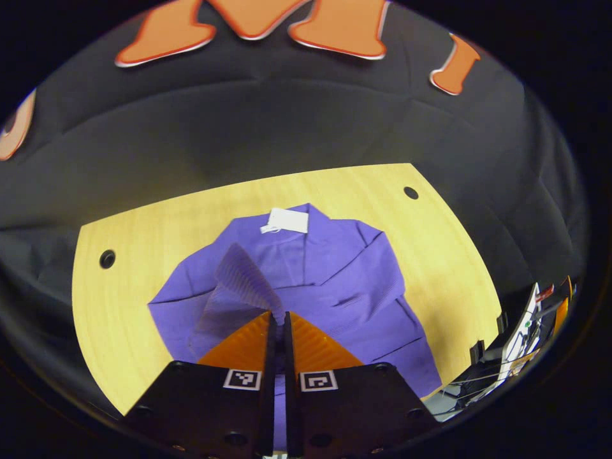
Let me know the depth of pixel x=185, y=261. Roughly 0.357 m from the viewpoint.
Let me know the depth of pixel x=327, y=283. Roughly 0.368 m from the viewpoint.
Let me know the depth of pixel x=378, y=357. Roughly 0.287 m from the viewpoint.
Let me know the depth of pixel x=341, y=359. Roughly 0.083 m from the viewpoint.
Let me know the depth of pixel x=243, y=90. Roughly 0.236 m from the viewpoint.
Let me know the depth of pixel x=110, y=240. Roughly 0.348 m from the viewpoint.
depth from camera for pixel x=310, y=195 0.517 m from the camera.
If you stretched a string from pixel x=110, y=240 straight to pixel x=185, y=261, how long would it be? They're about 0.266 m apart.
